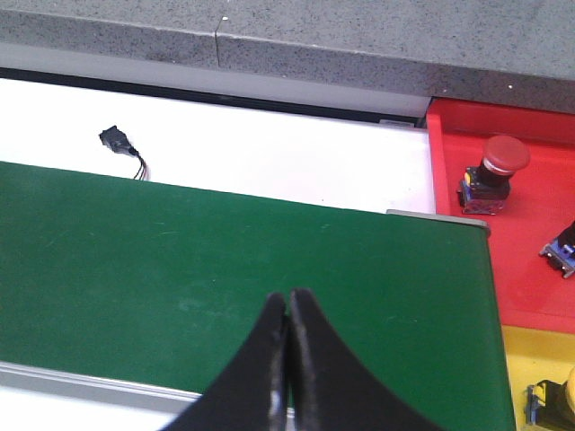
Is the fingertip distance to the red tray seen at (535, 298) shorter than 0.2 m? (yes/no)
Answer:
No.
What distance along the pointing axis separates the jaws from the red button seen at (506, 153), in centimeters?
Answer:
25.3 cm.
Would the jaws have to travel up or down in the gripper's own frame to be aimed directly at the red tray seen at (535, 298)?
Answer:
Down.
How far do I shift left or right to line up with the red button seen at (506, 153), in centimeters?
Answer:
Right by 17.9 cm.
